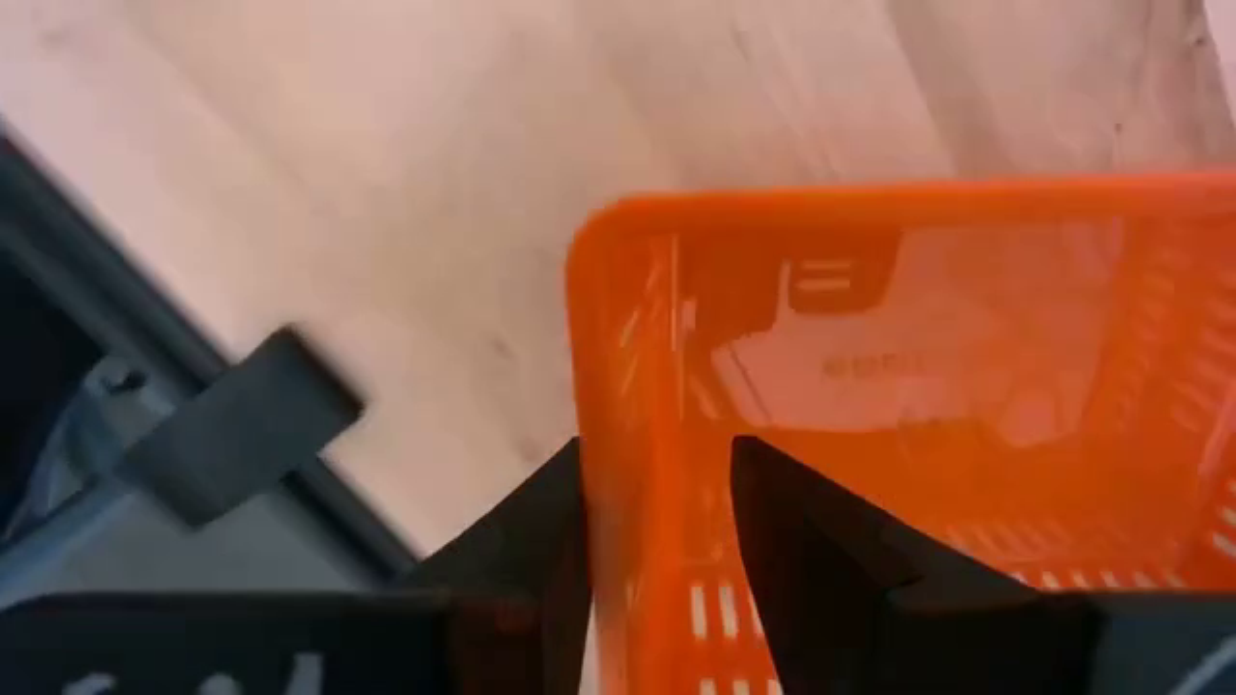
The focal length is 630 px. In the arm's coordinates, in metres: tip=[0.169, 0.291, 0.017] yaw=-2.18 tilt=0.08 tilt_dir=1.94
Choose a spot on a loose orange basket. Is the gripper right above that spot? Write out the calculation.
Loose orange basket: pixel (908, 387)
Going straight down, the gripper lands at: (669, 409)
Offset right in the image ≈ 0.050 m
Offset up in the image ≈ 0.001 m
Image right, in the arm's axes = (cos(yaw), sin(yaw)) = (cos(-2.18), sin(-2.18)) = (-0.572, -0.820)
Image up, in the arm's axes = (-sin(yaw), cos(yaw)) = (0.820, -0.572)
Move = offset right · image right + offset up · image up = 0.050 · (-0.572, -0.820) + 0.001 · (0.820, -0.572) = (-0.028, -0.042) m
Target = tip + move = (0.169, 0.291) + (-0.028, -0.042) = (0.141, 0.249) m
Length of the move = √((-0.028)² + (-0.042)²) = 0.050 m
Lined up (within 0.02 m)? 0.050 ≥ 0.02, so no
